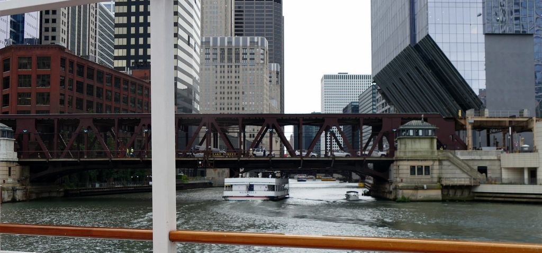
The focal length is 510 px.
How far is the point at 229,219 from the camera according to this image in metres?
51.2

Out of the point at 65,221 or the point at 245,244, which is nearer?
the point at 245,244

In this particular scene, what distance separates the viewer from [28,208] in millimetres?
60562

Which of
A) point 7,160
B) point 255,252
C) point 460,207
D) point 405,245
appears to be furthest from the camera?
point 7,160

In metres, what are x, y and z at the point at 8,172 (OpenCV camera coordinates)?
(-40.87, 7.14, 79.19)

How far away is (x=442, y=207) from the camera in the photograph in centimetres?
6619

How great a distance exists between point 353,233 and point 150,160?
4589 cm

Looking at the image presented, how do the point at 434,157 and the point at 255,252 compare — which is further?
the point at 434,157

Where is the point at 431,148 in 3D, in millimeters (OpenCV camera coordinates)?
(25273, 3539, 79938)

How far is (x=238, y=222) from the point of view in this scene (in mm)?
48812

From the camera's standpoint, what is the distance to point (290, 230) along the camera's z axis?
4259 centimetres

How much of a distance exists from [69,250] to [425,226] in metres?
30.1

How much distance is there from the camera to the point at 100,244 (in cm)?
3428

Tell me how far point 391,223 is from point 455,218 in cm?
879

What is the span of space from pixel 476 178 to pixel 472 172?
1.56 metres

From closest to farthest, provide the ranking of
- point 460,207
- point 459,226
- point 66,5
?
point 66,5
point 459,226
point 460,207

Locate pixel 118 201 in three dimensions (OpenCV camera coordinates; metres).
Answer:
(-22.63, 11.14, 75.56)

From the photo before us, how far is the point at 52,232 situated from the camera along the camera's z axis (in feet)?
23.2

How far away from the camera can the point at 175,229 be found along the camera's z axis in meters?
6.69

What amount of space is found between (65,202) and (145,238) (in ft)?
239

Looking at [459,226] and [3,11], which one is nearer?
[3,11]

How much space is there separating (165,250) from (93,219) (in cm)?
4497

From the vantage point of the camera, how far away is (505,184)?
243 feet
